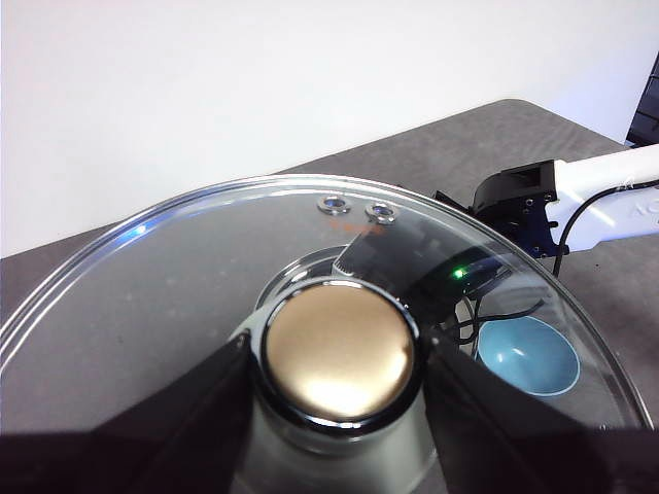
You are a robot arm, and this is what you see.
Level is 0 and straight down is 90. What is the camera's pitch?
40 degrees.

